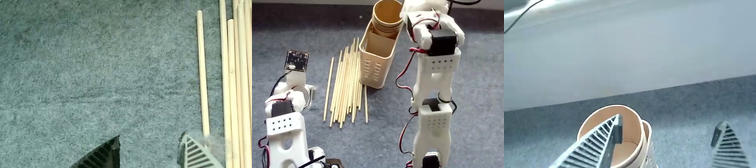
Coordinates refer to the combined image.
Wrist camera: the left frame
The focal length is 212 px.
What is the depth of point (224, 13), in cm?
20.4
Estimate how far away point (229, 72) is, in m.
0.192
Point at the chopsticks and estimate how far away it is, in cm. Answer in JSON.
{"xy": [202, 72], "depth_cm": 19.8}
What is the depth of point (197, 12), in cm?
21.1
